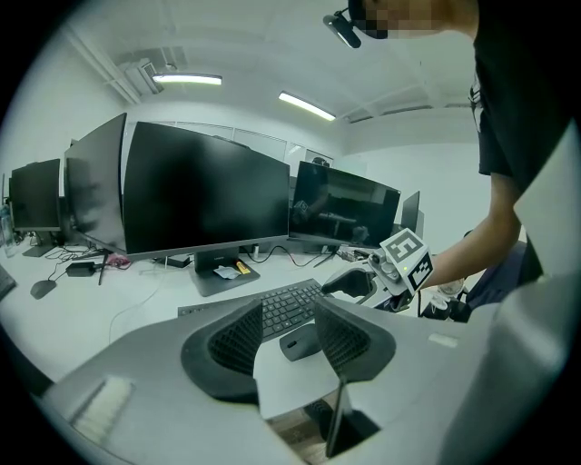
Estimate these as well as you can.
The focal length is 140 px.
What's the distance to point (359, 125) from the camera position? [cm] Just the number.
292.0
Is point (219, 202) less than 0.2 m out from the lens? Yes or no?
No.
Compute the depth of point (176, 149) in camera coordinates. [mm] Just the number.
246
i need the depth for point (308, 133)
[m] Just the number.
2.918
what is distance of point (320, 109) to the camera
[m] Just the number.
2.045
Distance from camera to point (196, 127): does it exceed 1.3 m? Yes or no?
Yes.
